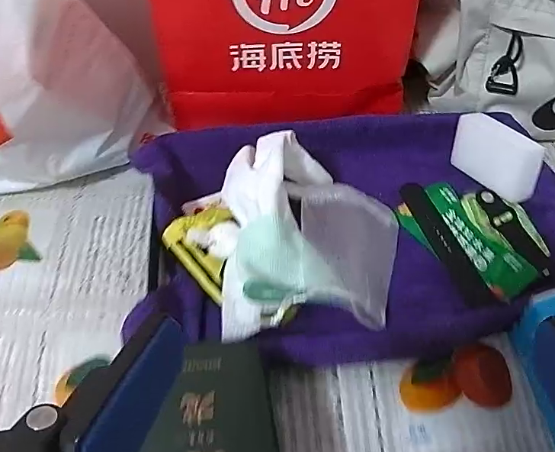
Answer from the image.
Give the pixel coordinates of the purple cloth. column 428, row 279
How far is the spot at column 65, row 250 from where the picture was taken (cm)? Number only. 37.6
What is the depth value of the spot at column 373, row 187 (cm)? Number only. 40.6
